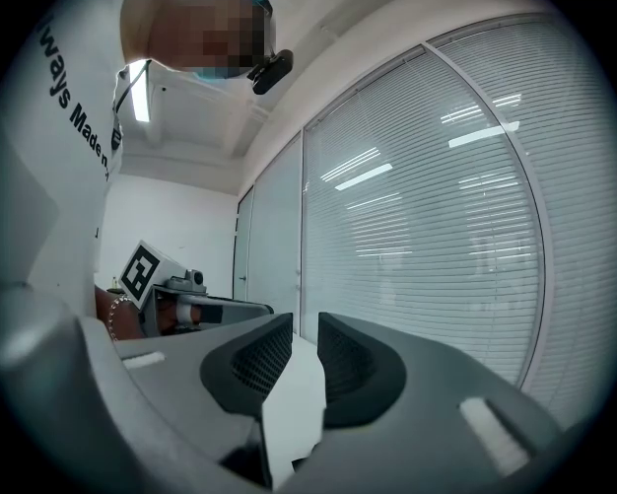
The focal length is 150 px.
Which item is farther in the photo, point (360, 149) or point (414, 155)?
point (360, 149)

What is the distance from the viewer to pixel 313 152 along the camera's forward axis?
3.503 ft

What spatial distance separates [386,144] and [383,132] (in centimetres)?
8.8

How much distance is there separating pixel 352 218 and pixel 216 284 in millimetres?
2877

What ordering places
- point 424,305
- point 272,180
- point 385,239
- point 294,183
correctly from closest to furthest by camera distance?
point 424,305
point 385,239
point 294,183
point 272,180

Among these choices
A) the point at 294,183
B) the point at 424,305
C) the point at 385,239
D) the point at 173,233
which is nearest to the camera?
the point at 424,305

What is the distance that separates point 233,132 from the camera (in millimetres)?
2330

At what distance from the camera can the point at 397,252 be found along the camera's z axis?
1.889 ft

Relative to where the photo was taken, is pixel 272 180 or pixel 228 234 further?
pixel 228 234

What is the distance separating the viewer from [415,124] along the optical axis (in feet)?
1.643

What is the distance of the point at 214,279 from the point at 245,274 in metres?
1.084

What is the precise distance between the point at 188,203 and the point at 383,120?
3266 millimetres

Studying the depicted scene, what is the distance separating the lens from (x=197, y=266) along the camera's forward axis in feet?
7.977

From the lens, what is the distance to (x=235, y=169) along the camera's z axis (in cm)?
293.0

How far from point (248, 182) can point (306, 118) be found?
1582mm

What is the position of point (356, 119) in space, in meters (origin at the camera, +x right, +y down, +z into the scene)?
(0.314, -0.837, 0.772)

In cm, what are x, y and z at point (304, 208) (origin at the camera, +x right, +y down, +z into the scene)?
(-3.3, -28.0, 106.0)

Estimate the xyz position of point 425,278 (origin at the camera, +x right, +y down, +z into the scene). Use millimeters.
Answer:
(452, 125, 486)

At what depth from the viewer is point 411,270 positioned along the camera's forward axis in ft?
1.732

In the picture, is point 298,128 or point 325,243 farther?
point 298,128

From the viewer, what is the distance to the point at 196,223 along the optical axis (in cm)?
246.2

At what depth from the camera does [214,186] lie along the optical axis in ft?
8.752

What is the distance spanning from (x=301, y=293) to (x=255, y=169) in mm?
2169
